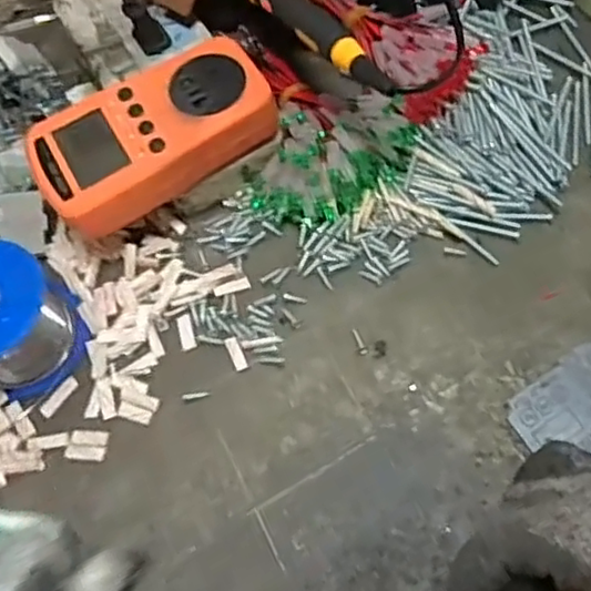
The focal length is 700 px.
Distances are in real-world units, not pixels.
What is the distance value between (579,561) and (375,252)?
0.198m

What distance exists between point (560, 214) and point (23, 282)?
28.8cm

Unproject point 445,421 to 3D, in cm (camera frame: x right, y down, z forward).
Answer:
(7.7, 6.3, 36.2)

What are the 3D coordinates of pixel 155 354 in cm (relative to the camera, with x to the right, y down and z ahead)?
(-7.3, 2.9, 39.3)

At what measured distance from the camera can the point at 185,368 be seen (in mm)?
387

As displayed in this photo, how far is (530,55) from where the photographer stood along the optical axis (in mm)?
423

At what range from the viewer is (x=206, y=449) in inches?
14.60

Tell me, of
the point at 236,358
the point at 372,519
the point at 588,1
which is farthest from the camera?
the point at 588,1

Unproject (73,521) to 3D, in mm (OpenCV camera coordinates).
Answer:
(-104, 106, 368)

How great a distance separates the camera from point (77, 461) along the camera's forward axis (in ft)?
1.235

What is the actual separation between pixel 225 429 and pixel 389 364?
90 millimetres

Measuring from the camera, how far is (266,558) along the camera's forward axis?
351 mm

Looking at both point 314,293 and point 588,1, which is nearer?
point 314,293

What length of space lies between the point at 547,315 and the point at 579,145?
11.2 cm

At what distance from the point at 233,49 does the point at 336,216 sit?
0.112 meters

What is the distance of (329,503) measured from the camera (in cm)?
35.4

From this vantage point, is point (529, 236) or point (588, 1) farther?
point (588, 1)

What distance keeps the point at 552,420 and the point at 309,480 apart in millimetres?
124

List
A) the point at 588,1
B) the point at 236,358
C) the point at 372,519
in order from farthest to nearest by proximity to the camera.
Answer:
the point at 588,1, the point at 236,358, the point at 372,519

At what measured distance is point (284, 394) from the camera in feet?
1.234

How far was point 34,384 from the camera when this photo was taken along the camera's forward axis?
0.396 meters

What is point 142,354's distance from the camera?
0.393 metres

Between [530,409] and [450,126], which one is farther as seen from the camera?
[450,126]
